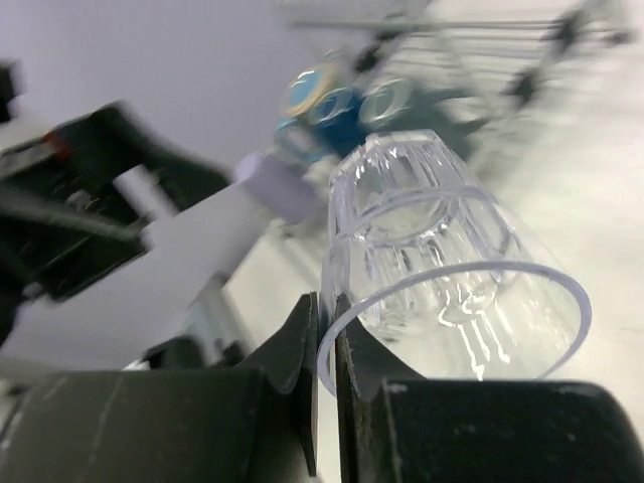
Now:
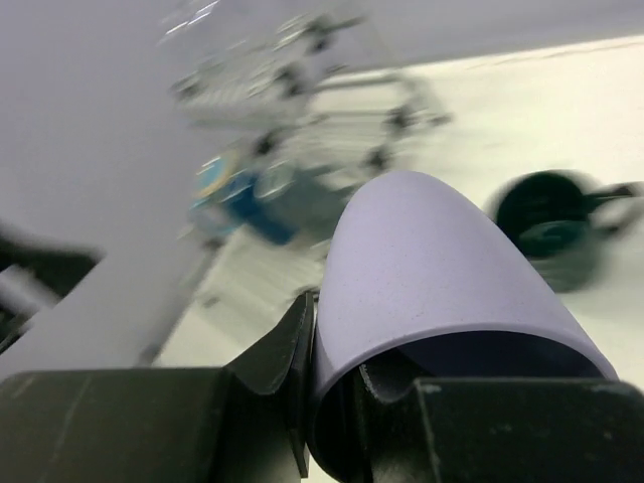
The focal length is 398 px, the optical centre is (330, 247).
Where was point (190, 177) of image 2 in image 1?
[279, 93]
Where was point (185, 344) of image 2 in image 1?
[254, 278]
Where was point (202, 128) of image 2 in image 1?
[298, 34]
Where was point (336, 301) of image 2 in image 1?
moved
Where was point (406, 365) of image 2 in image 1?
on the gripper
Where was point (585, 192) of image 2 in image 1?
out of view
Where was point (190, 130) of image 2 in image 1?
[285, 35]
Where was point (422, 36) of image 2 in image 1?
out of view
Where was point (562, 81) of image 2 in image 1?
out of view
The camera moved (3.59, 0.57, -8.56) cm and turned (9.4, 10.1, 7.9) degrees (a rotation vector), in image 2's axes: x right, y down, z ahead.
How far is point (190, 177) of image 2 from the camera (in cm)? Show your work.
Match in image 1: (279, 93)
Lens distortion: small
Corrected for the turn = (279, 93) rotated by (-9.4, -10.1, -7.9) degrees = (193, 172)
Parallax in y = 172 - 177 = -5 px, too small to triangulate
Depth ~ 75.7 cm
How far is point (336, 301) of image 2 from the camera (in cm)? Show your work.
Match in image 1: it moved, so can't triangulate
Depth ~ 10.3 cm
